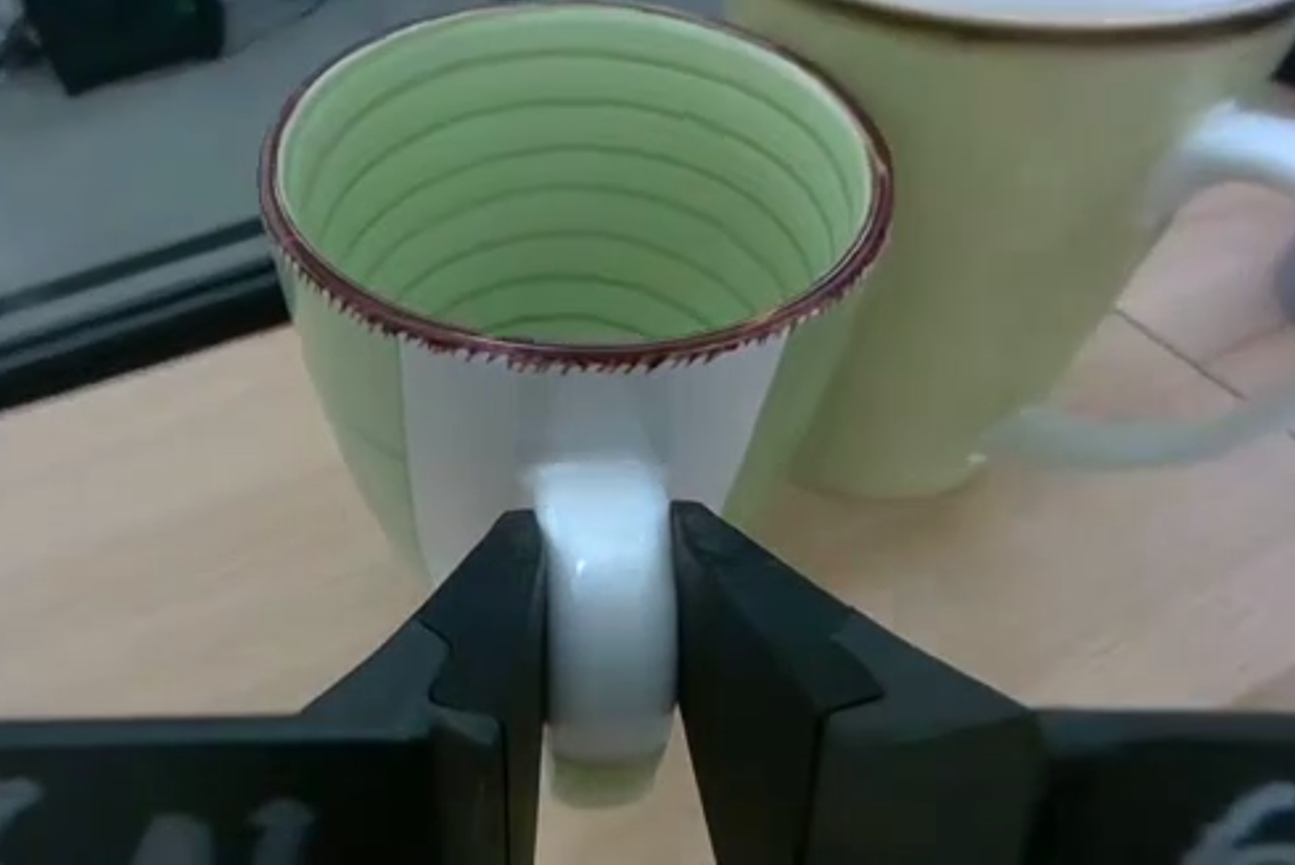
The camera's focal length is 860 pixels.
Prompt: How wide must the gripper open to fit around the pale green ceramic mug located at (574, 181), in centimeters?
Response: 7.8 cm

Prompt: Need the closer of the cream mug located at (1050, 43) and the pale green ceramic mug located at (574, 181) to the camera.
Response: the cream mug

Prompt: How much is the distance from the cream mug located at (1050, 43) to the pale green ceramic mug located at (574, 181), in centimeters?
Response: 7.8 cm

